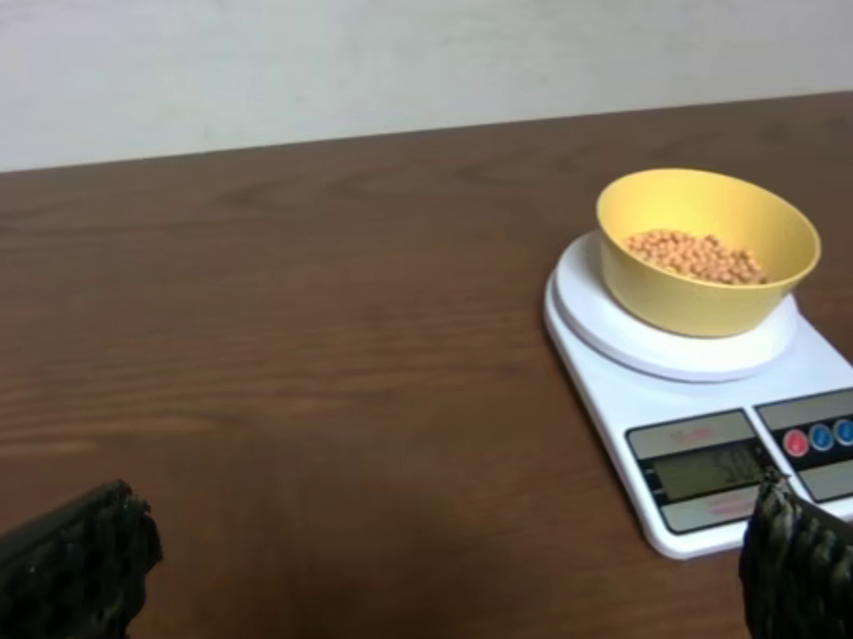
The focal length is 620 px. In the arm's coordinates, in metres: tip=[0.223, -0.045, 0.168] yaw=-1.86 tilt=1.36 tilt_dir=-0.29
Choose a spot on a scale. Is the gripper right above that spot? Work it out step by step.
Scale: at (712, 409)
Spot straight below the gripper: below the picture
Gap right in the picture ~ 0.134 m
Gap up in the picture ~ 0.166 m
Picture right, in the arm's axes = (cos(yaw), sin(yaw)) = (cos(-1.86), sin(-1.86)) = (-0.285, -0.958)
Picture up, in the arm's axes = (-sin(yaw), cos(yaw)) = (0.958, -0.285)
Move = gap right * picture right + gap up * picture up = 0.134 * (-0.285, -0.958) + 0.166 * (0.958, -0.285) = (0.121, -0.176) m
New position = tip + move = (0.223, -0.045) + (0.121, -0.176) = (0.344, -0.221) m
Distance to move = sqrt(0.121**2 + (-0.176)**2) = 0.214 m
Lined up (within 0.02 m)? 0.214 >= 0.02, so no
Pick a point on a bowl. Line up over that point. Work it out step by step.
Bowl: at (701, 203)
Spot straight below the gripper: below the picture
Gap right in the picture ~ 0.154 m
Gap up in the picture ~ 0.292 m
Picture right, in the arm's axes = (cos(yaw), sin(yaw)) = (cos(-1.86), sin(-1.86)) = (-0.285, -0.958)
Picture up, in the arm's axes = (-sin(yaw), cos(yaw)) = (0.958, -0.285)
Move = gap right * picture right + gap up * picture up = 0.154 * (-0.285, -0.958) + 0.292 * (0.958, -0.285) = (0.236, -0.231) m
New position = tip + move = (0.223, -0.045) + (0.236, -0.231) = (0.459, -0.276) m
Distance to move = sqrt(0.236**2 + (-0.231)**2) = 0.330 m
Lined up to begin with (within 0.02 m)? 0.330 >= 0.02, so no
